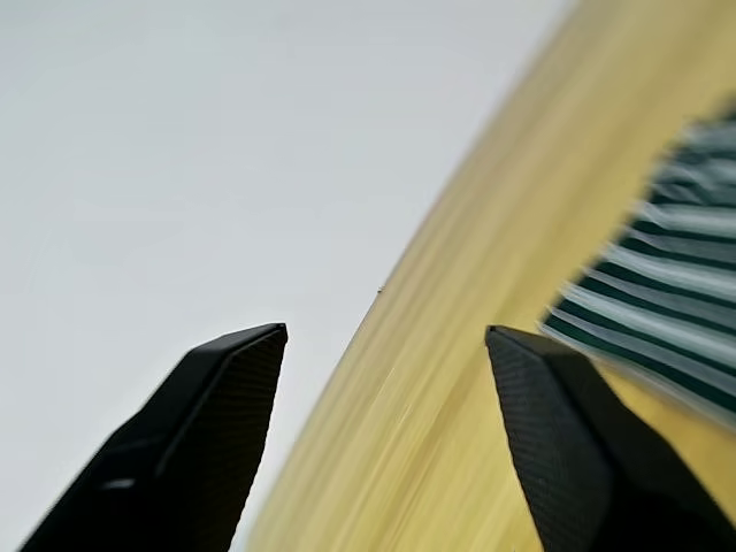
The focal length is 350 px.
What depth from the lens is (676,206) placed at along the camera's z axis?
22.2 centimetres

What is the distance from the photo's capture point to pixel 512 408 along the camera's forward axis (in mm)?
86

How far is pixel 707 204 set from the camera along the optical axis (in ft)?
0.680

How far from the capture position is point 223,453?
66 mm

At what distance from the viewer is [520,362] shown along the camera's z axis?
76 mm

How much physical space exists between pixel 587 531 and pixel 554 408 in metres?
0.019

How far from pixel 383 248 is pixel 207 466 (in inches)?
22.30

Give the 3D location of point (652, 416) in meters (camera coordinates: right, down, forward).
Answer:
(0.143, 0.060, 0.179)

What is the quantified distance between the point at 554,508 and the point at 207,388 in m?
0.067

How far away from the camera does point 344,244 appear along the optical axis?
1.980 ft

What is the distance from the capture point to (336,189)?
59.5 centimetres

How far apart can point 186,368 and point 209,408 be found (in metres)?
0.012

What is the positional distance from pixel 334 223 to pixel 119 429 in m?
0.565

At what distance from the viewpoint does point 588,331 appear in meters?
0.227

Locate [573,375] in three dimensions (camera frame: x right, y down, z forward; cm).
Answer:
(3.7, 1.4, 6.5)

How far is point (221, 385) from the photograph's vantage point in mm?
63

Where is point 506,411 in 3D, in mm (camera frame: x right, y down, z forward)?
(35, 30, 92)
